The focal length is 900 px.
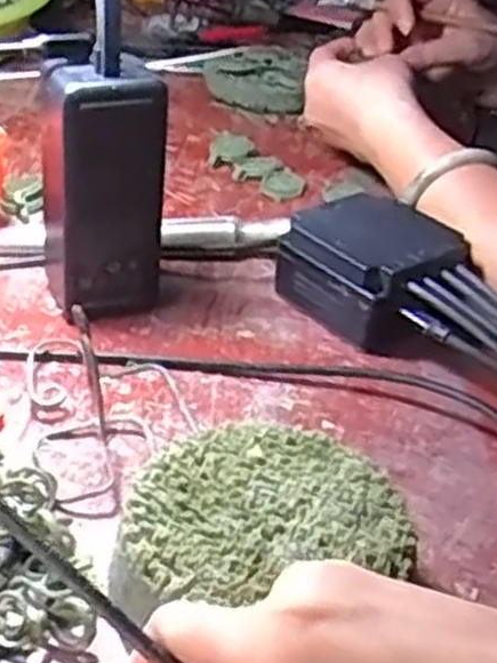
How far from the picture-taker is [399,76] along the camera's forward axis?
0.606m

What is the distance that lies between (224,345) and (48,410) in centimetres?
10.6

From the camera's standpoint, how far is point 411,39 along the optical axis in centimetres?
72.3

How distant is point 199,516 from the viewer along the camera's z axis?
0.315 meters

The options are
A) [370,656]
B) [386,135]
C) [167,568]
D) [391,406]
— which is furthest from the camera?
[386,135]

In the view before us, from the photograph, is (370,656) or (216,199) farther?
(216,199)

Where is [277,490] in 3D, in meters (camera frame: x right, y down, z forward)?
(0.010, 0.057, 0.326)

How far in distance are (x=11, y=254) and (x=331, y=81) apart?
25.3 cm

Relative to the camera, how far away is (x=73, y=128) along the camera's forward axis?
0.424m

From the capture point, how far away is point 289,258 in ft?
1.669

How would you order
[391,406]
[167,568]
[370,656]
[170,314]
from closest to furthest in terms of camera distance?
1. [370,656]
2. [167,568]
3. [391,406]
4. [170,314]

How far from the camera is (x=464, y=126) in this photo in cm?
81.7

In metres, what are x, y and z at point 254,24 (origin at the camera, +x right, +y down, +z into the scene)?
(0.004, -0.317, 0.936)

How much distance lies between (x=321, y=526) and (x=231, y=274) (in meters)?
0.251

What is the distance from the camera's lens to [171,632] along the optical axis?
246 mm

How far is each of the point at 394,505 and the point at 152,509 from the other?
8.7 cm

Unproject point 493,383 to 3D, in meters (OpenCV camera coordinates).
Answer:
(0.120, 0.026, 0.462)

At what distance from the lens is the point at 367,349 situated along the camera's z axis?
1.579ft

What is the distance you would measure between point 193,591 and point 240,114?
21.16 inches

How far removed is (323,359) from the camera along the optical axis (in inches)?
18.91

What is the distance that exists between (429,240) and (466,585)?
20.2 centimetres

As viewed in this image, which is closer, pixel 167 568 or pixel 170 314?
pixel 167 568
